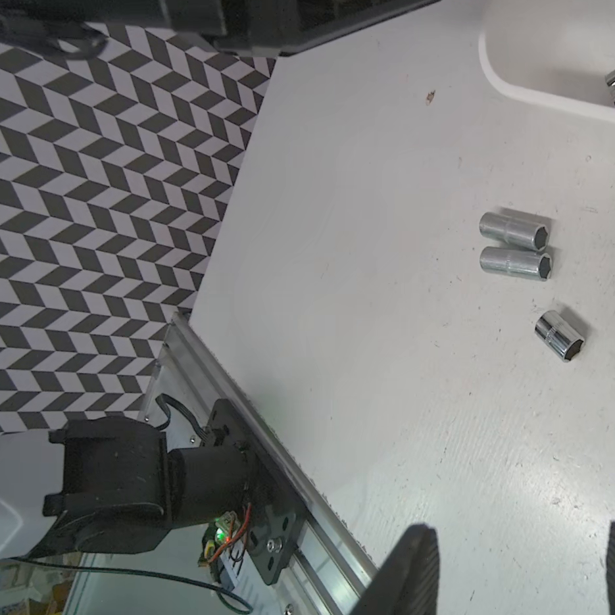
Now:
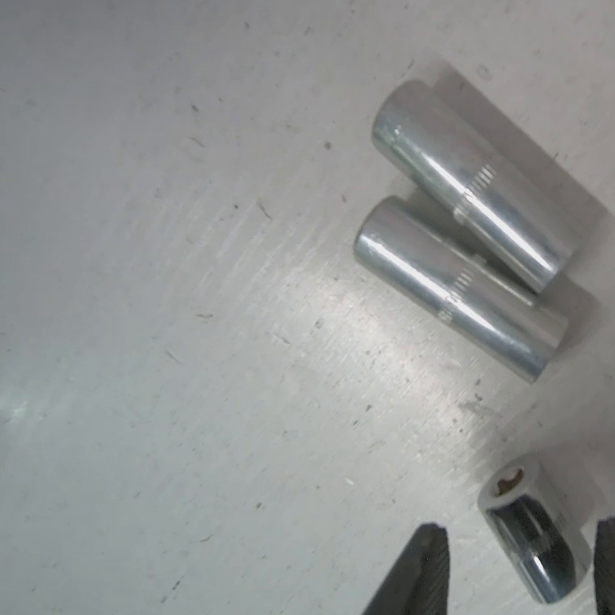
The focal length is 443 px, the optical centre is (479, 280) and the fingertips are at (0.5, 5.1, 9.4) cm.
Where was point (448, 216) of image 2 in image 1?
[505, 243]
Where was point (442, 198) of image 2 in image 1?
[502, 238]
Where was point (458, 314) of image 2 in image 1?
[513, 270]
